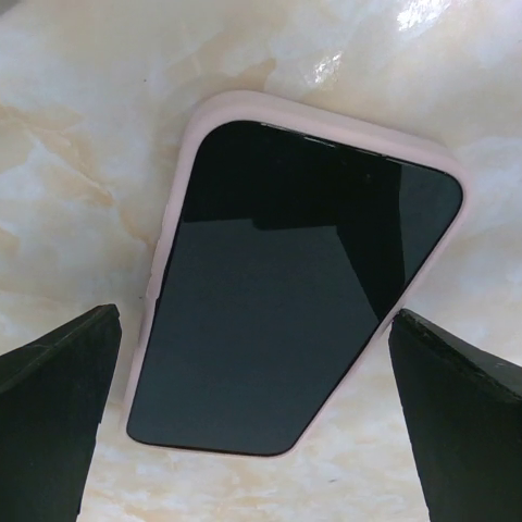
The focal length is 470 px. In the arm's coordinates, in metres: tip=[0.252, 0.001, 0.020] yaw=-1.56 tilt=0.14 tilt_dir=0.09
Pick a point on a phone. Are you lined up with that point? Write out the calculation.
Phone: at (294, 271)
Going straight down, the gripper lands at: (250, 322)
Error right in the picture ≈ 0.012 m
Error up in the picture ≈ 0.022 m
Picture right, in the arm's axes = (cos(yaw), sin(yaw)) = (cos(-1.56), sin(-1.56)) = (0.011, -1.000)
Picture up, in the arm's axes = (-sin(yaw), cos(yaw)) = (1.000, 0.011)
Move = error right × picture right + error up × picture up = 0.012 × (0.011, -1.000) + 0.022 × (1.000, 0.011) = (0.022, -0.012) m
Target = tip + move = (0.252, 0.001) + (0.022, -0.012) = (0.274, -0.011) m
Length of the move = √(0.022² + (-0.012)²) = 0.025 m
Lined up (within 0.02 m)? 0.025 ≥ 0.02, so no
